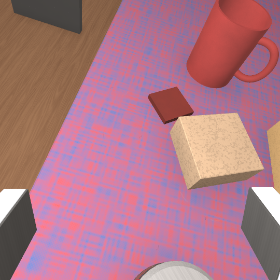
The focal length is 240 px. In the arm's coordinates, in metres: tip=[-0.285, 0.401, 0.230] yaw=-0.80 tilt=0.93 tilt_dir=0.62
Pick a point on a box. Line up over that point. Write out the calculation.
Box: pixel (214, 150)
Where the gripper would land if lowered straight down: (108, 247)
Gap right in the picture ≈ 0.104 m
Gap up in the picture ≈ 0.094 m
Picture right, in the arm's axes = (cos(yaw), sin(yaw)) = (cos(-0.80), sin(-0.80)) = (0.697, -0.717)
Picture up, in the arm's axes = (-sin(yaw), cos(yaw)) = (0.717, 0.697)
Move = gap right × picture right + gap up × picture up = 0.104 × (0.697, -0.717) + 0.094 × (0.717, 0.697) = (0.140, -0.009) m
Target = tip + move = (-0.285, 0.401) + (0.140, -0.009) = (-0.145, 0.392) m
Distance to move = √(0.140² + (-0.009)²) = 0.140 m
Lined up to begin with (within 0.02 m)? 0.140 ≥ 0.02, so no
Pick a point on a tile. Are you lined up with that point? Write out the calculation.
Tile: pixel (170, 104)
Where the gripper would land if lowered straight down: (108, 247)
Gap right in the picture ≈ 0.069 m
Gap up in the picture ≈ 0.171 m
Picture right, in the arm's axes = (cos(yaw), sin(yaw)) = (cos(-0.80), sin(-0.80)) = (0.697, -0.717)
Picture up, in the arm's axes = (-sin(yaw), cos(yaw)) = (0.717, 0.697)
Move = gap right × picture right + gap up × picture up = 0.069 × (0.697, -0.717) + 0.171 × (0.717, 0.697) = (0.171, 0.070) m
Target = tip + move = (-0.285, 0.401) + (0.171, 0.070) = (-0.114, 0.471) m
Distance to move = √(0.171² + 0.070²) = 0.185 m
Lined up (within 0.02 m)? 0.185 ≥ 0.02, so no
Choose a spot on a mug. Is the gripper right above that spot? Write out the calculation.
Mug: pixel (230, 43)
Where the gripper would land if lowered straight down: (108, 247)
Gap right in the picture ≈ 0.127 m
Gap up in the picture ≈ 0.222 m
Picture right, in the arm's axes = (cos(yaw), sin(yaw)) = (cos(-0.80), sin(-0.80)) = (0.697, -0.717)
Picture up, in the arm's axes = (-sin(yaw), cos(yaw)) = (0.717, 0.697)
Move = gap right × picture right + gap up × picture up = 0.127 × (0.697, -0.717) + 0.222 × (0.717, 0.697) = (0.248, 0.064) m
Target = tip + move = (-0.285, 0.401) + (0.248, 0.064) = (-0.037, 0.465) m
Distance to move = √(0.248² + 0.064²) = 0.256 m
Lined up (within 0.02 m)? 0.256 ≥ 0.02, so no
